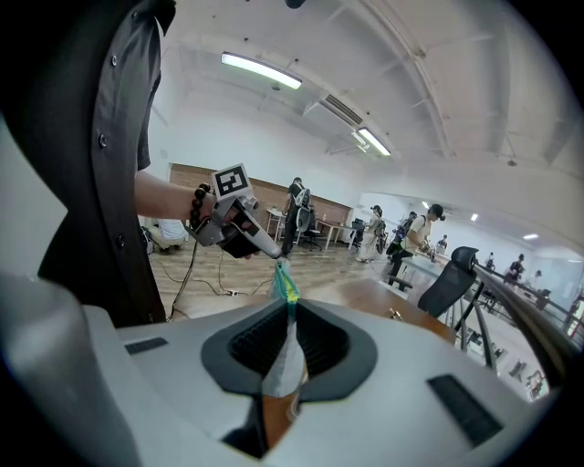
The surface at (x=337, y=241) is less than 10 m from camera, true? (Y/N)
Y.

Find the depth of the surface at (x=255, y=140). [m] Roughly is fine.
2.8 m.

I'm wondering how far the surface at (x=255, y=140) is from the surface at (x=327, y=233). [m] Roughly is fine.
3.1 m.

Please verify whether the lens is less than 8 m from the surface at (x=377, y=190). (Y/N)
Y.

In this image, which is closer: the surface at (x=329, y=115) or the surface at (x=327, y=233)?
The surface at (x=329, y=115).

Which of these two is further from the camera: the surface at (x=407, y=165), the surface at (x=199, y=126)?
The surface at (x=407, y=165).

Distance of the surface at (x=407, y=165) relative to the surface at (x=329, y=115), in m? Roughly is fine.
2.8 m.

